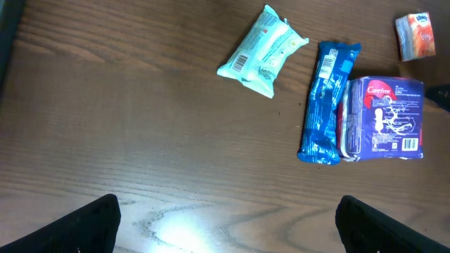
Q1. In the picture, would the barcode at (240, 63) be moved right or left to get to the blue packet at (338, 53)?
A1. right

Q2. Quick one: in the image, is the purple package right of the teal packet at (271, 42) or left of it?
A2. right

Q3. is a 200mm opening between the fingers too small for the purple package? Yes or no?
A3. no

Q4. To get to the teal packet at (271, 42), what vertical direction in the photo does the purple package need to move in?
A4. up

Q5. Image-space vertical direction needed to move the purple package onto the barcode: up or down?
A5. up

